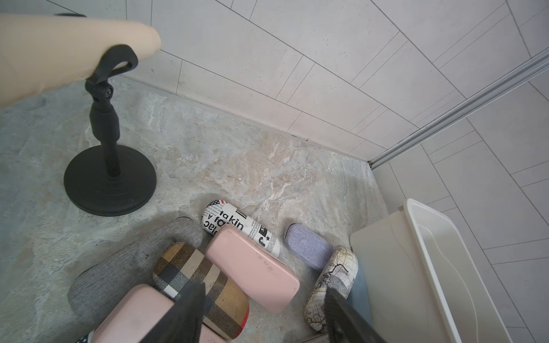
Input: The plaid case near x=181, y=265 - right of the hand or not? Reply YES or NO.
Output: NO
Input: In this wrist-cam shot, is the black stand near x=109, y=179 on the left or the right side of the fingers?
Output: Left
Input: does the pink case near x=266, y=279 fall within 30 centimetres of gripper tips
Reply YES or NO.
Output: YES
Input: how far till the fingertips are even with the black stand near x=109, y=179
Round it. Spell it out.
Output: Nineteen centimetres
